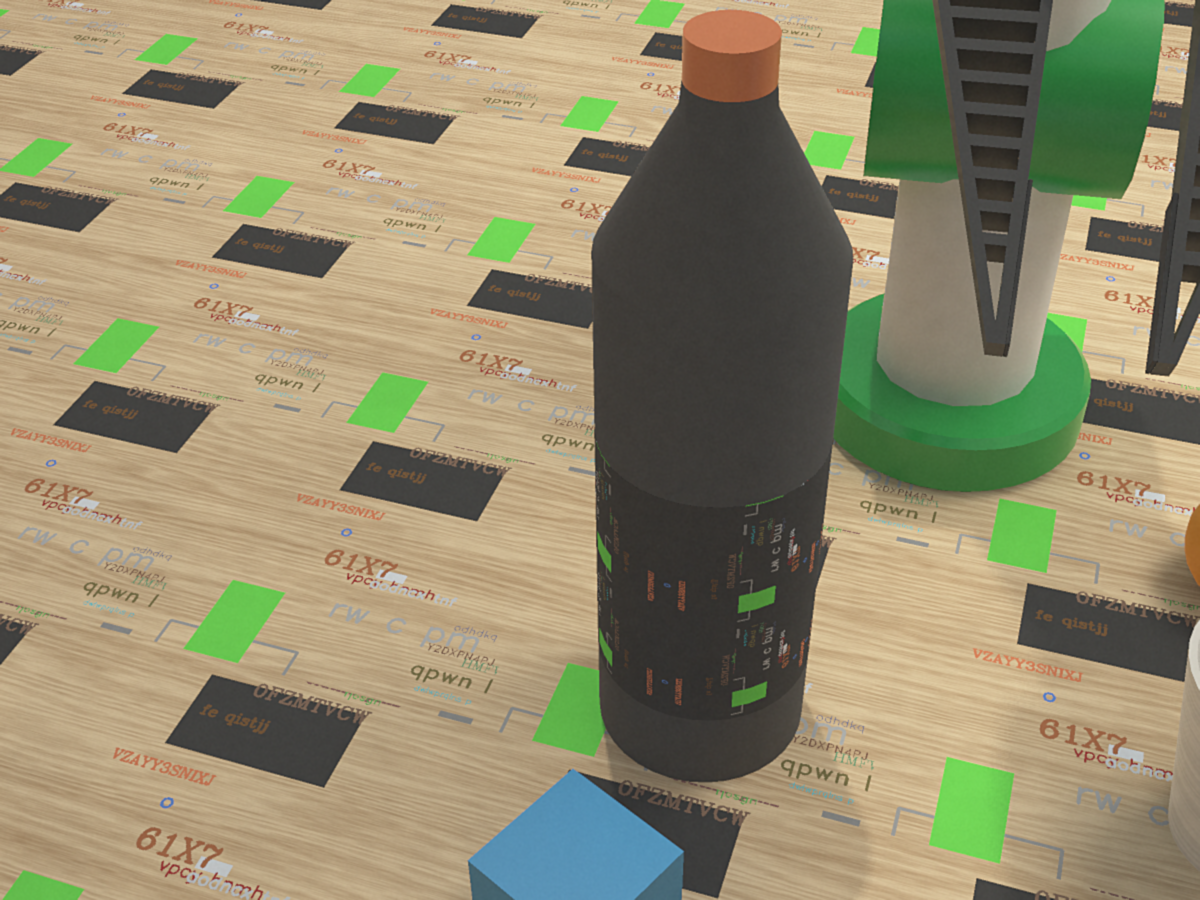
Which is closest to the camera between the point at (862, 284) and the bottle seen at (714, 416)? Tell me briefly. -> The bottle seen at (714, 416), it seems.
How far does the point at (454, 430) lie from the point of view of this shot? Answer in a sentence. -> I'd say 31.8 inches.
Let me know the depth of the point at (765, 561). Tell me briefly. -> Depth: 21.8 inches.
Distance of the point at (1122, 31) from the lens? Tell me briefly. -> Somewhere near 24.8 inches.
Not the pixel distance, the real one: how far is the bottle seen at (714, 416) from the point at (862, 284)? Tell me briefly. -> Best guess: 16.8 inches.
